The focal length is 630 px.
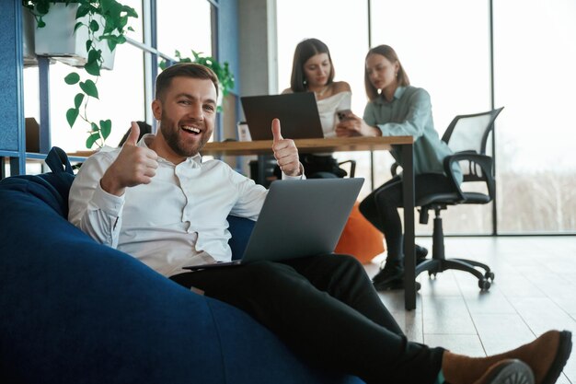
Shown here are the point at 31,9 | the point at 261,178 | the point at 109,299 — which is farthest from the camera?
the point at 261,178

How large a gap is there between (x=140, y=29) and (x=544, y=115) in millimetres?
3971

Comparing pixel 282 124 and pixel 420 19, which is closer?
pixel 282 124

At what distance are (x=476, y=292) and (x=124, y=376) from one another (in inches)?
102

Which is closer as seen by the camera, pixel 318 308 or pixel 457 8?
pixel 318 308

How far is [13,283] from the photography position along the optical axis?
1.27 meters

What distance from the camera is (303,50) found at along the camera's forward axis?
3689mm

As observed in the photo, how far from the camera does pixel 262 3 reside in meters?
6.91

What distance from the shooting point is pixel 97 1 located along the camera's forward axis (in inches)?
128

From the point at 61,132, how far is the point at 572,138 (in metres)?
4.94

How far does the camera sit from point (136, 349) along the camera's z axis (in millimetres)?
1193

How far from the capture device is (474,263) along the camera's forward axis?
3.67 m

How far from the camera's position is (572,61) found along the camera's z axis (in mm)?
6246

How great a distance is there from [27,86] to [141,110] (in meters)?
1.58

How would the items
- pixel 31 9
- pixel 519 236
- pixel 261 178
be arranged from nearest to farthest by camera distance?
pixel 31 9, pixel 261 178, pixel 519 236

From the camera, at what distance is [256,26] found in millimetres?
6957

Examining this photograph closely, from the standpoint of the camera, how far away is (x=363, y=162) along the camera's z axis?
21.5 ft

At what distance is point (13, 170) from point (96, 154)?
4.60 feet

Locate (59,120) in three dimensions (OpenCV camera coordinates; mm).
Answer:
(-1306, -410, 3574)

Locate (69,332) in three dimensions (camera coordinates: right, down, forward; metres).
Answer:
(-0.42, 0.27, 1.20)

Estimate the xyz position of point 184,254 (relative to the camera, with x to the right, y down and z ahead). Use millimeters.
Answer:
(-294, 178, 1778)

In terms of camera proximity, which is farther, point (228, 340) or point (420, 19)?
point (420, 19)

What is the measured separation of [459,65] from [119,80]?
357cm
